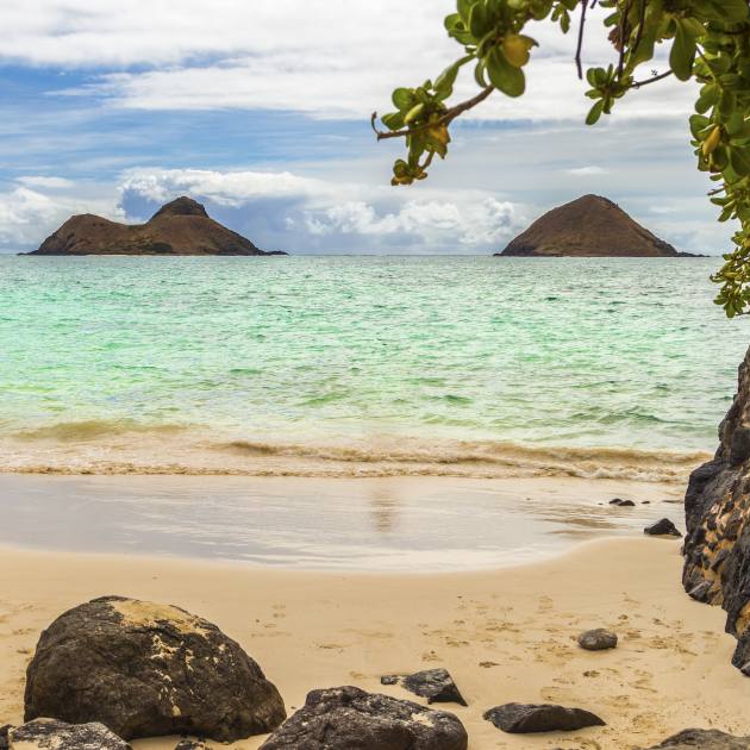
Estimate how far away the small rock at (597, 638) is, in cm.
632.4
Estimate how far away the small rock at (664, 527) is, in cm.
955.5
